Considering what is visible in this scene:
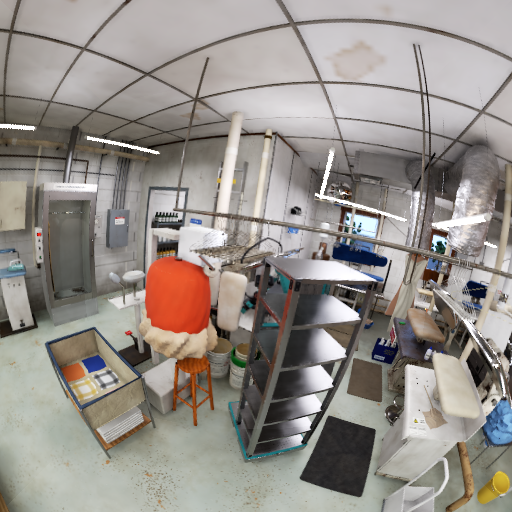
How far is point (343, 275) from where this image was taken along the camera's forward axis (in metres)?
1.058

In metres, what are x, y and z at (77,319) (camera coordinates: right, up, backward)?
(-2.790, -0.993, -2.548)

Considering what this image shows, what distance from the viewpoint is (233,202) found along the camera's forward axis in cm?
288.0

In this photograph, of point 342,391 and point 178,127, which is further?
point 178,127

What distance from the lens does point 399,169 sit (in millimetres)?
2253

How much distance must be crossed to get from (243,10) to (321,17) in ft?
1.259

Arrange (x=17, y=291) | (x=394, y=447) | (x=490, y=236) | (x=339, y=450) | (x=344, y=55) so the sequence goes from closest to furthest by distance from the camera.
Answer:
(x=344, y=55), (x=394, y=447), (x=339, y=450), (x=17, y=291), (x=490, y=236)

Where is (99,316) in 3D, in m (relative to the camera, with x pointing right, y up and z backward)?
(-2.531, -0.978, -2.844)

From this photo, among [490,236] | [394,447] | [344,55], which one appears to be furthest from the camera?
[490,236]

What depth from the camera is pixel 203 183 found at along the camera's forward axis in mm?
3086

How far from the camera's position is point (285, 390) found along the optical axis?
1.153m

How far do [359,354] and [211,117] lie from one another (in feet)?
13.041

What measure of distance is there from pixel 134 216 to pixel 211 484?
171.28 inches

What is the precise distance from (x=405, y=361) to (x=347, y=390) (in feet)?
2.704

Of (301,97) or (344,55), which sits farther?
(301,97)

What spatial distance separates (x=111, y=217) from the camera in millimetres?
3285

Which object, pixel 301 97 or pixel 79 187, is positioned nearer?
pixel 301 97

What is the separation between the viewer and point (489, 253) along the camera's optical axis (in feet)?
10.358

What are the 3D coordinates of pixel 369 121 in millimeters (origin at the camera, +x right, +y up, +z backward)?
(1050, 1244, -1584)

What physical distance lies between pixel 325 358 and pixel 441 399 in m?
0.937

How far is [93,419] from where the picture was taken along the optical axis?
87.1 centimetres

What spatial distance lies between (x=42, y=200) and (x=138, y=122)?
1.677 metres

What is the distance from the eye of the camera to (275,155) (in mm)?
2600
